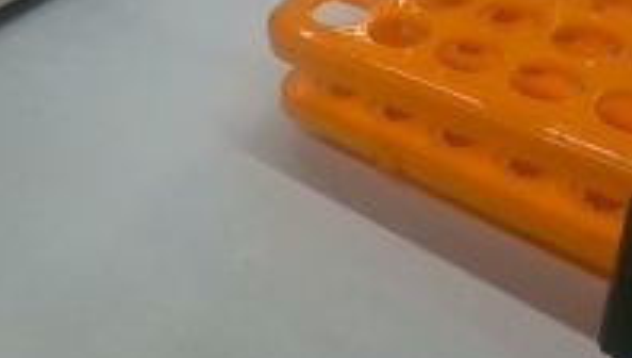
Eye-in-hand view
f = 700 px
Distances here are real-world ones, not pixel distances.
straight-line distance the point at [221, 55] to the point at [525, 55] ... 14 centimeters
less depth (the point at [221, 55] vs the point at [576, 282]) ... The point at [576, 282]
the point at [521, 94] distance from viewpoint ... 20 centimeters
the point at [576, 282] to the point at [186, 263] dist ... 11 centimeters
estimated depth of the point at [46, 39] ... 31 centimeters
